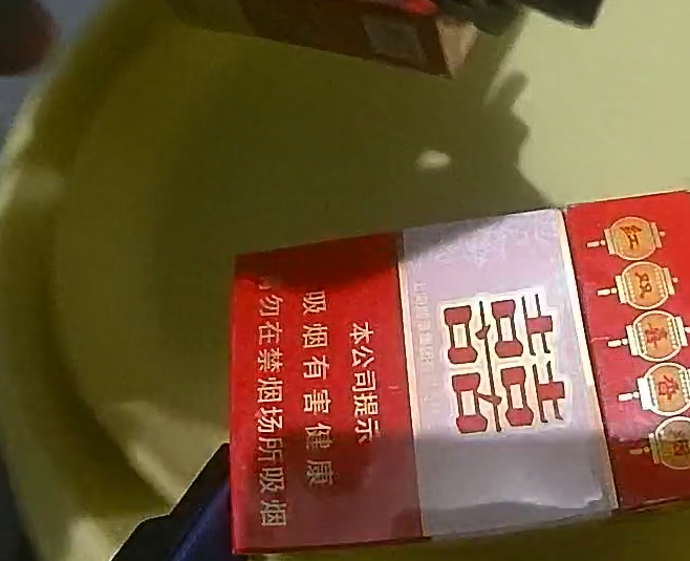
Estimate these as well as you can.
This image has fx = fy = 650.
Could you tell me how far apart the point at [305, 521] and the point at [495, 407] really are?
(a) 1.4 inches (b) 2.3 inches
(a)
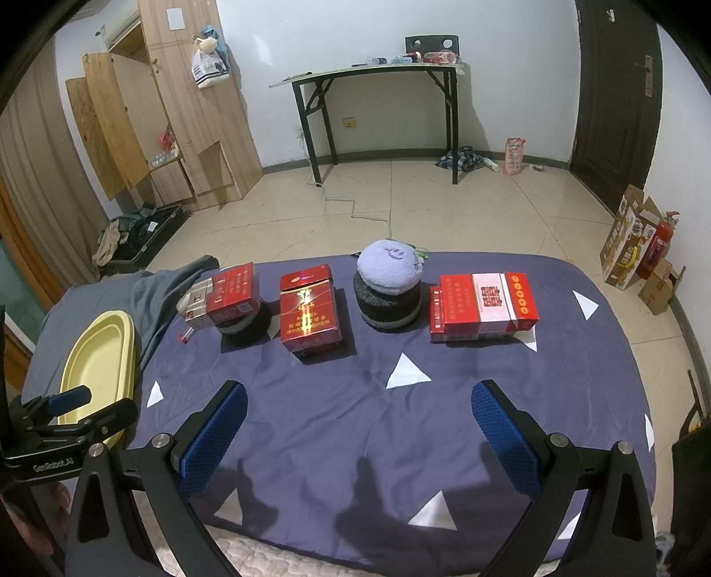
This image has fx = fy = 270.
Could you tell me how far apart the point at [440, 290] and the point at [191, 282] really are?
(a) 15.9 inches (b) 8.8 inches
(a)
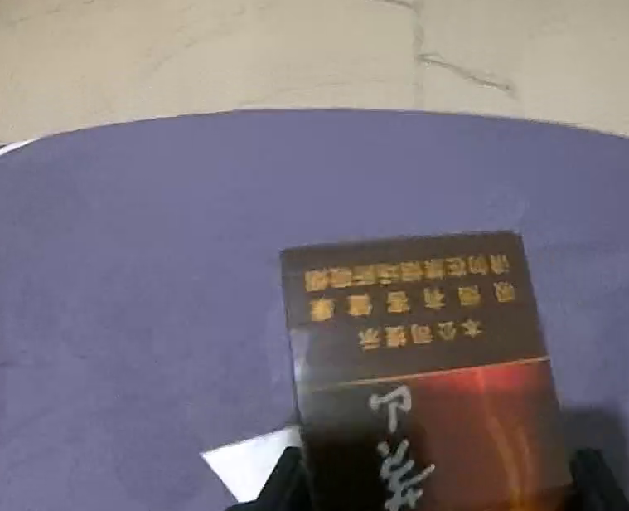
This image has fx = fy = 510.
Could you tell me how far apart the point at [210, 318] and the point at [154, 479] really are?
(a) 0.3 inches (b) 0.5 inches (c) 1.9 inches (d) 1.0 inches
(c)
